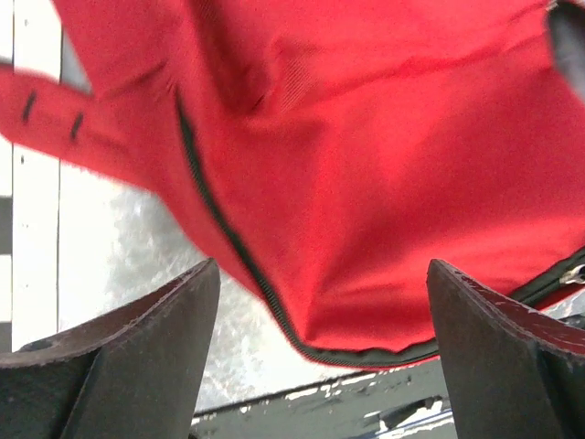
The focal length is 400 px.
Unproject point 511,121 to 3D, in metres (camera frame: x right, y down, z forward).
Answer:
(0.146, -0.065, 0.250)

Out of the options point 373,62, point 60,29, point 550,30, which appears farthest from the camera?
point 550,30

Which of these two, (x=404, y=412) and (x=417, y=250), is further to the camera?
(x=404, y=412)

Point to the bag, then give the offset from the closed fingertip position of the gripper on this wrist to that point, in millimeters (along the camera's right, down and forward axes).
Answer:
[392, 165], offset (47, -50, 79)

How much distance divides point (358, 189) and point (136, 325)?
0.153 meters

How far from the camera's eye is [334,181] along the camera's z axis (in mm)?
212

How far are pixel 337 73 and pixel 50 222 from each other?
0.187 metres

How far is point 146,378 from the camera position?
0.299 feet

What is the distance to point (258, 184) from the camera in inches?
7.52

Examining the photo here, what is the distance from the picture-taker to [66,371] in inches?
2.54

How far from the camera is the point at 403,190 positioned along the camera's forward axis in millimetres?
227

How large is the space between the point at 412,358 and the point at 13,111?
0.824 feet

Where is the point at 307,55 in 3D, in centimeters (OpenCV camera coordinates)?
(0.7, -7.5, 18.0)

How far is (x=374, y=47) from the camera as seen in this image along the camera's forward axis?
19.4 cm

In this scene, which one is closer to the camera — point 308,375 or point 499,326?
point 499,326

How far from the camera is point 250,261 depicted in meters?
0.188

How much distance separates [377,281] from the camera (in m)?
0.212

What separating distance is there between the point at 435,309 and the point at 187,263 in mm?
185
